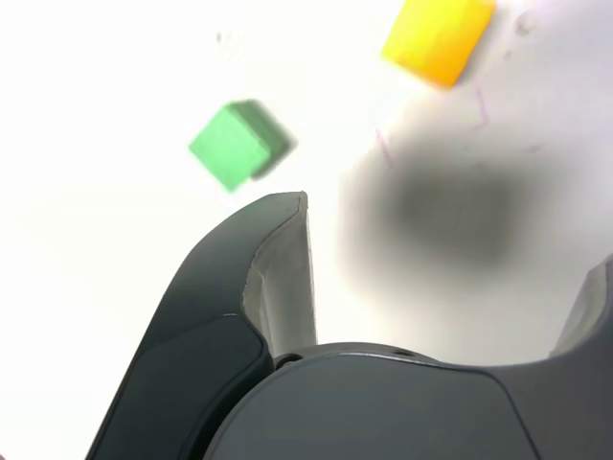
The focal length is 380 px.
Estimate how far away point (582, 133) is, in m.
0.215
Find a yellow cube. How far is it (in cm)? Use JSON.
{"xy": [433, 38], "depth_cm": 17.6}
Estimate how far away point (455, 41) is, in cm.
17.5
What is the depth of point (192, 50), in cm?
23.9
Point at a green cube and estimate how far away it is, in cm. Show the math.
Pixel: (241, 141)
Edge pixels: (214, 116), (263, 169)
Size in the image = sqrt((263 - 214)^2 + (169 - 116)^2) = 72 px
True size ≈ 4.0 cm
Distance from the camera = focal length * true size / size in the image = 380 * 4.0 / 72 = 21.1 cm
